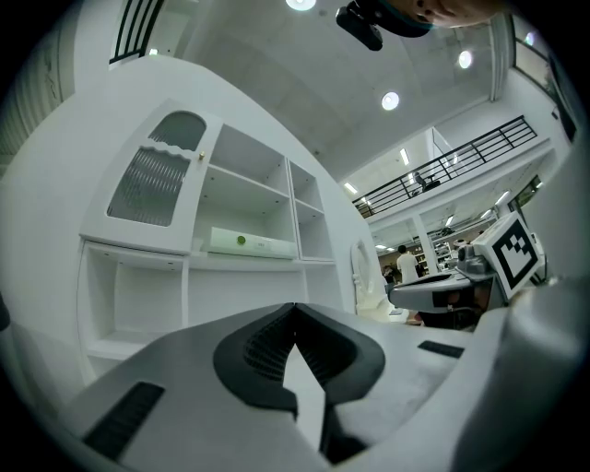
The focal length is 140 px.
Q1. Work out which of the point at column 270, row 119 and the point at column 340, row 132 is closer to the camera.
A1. the point at column 270, row 119

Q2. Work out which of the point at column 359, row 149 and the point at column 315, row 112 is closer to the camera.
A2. the point at column 315, row 112

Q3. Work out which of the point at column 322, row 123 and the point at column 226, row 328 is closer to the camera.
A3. the point at column 226, row 328

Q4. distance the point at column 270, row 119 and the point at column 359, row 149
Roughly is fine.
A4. 4.3 m

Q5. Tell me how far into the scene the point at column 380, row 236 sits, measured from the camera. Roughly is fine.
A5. 5.5 m

